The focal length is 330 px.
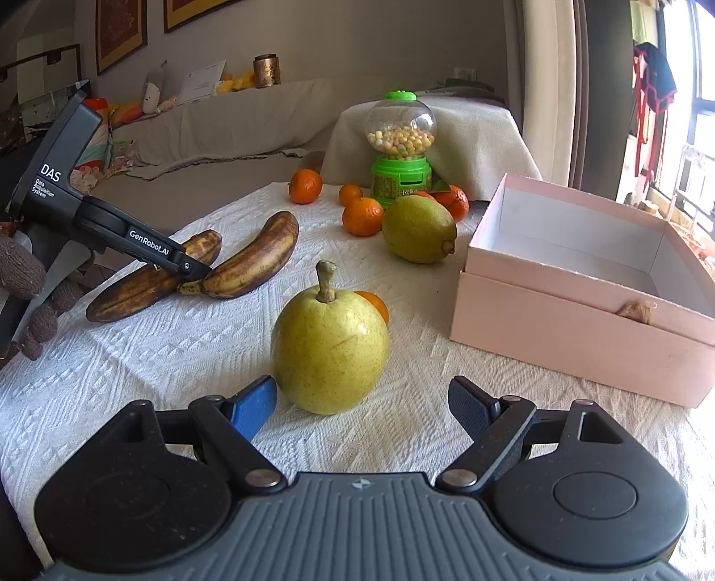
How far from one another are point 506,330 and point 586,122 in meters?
0.55

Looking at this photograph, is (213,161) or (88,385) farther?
(213,161)

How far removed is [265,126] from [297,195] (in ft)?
2.89

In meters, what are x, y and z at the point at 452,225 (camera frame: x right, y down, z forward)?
(0.077, -0.063, 0.265)

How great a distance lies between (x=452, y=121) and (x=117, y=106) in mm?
2110

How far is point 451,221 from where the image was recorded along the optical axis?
265 millimetres

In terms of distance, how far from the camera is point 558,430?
3.02 inches

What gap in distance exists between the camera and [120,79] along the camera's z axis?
142.1 cm

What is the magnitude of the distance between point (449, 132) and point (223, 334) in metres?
0.34

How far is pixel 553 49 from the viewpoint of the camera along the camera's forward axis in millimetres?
367

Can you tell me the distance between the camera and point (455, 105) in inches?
15.52

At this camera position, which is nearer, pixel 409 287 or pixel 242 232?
pixel 409 287

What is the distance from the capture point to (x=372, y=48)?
1.01 metres

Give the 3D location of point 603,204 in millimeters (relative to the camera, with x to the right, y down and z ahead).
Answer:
(237, -94, 252)

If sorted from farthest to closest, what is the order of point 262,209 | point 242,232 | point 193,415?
point 262,209 → point 242,232 → point 193,415

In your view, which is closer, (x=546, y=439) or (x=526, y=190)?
(x=546, y=439)

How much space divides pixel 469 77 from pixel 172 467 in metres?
1.31

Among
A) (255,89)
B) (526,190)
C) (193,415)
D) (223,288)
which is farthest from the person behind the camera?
(255,89)

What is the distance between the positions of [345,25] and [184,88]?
932 millimetres

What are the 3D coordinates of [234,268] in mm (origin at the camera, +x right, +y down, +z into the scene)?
(-99, -26, 248)

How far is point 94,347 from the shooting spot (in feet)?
0.69

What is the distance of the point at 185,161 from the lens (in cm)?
113.3

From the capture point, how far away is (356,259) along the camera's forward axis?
11.87 inches
